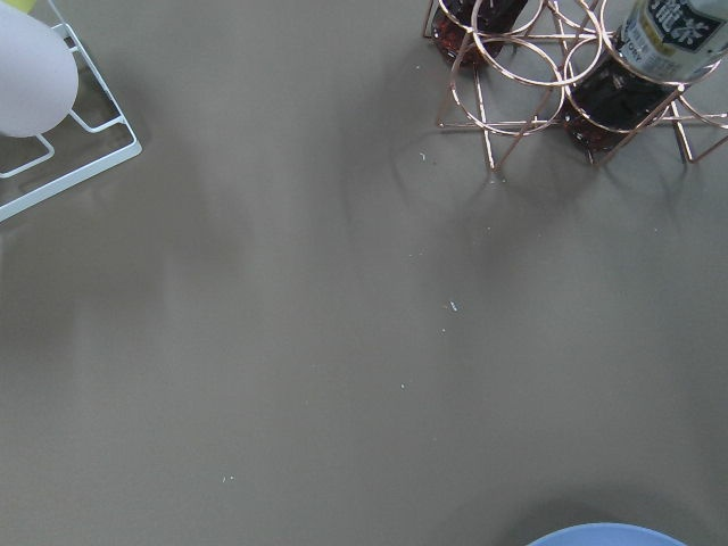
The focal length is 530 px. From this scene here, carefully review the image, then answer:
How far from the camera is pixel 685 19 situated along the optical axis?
0.302m

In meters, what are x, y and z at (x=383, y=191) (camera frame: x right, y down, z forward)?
(0.016, -0.068, 0.428)

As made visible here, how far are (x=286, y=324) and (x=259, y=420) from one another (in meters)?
0.070

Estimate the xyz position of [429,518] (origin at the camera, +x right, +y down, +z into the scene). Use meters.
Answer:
(0.044, 0.165, 0.361)

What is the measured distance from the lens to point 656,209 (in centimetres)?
44.2

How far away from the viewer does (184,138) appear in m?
0.429

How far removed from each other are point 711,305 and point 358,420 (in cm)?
29.5

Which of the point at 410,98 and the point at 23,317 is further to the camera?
the point at 410,98

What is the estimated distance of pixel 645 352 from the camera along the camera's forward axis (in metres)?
0.406

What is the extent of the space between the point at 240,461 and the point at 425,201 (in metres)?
0.240

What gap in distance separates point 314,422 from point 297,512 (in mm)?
59

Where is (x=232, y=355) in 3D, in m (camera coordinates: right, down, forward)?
(-0.095, 0.057, 0.382)

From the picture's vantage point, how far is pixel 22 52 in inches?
12.06

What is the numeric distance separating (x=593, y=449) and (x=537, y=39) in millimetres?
356

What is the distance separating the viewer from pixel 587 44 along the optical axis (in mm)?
481

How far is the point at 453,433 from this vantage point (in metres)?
0.378

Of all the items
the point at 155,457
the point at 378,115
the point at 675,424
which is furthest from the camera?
the point at 378,115

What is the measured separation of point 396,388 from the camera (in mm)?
384

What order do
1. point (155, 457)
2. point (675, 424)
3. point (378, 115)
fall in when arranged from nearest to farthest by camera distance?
1. point (155, 457)
2. point (675, 424)
3. point (378, 115)

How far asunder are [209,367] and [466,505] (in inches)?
8.03

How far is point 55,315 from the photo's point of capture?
38.1cm

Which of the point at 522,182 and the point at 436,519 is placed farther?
the point at 522,182
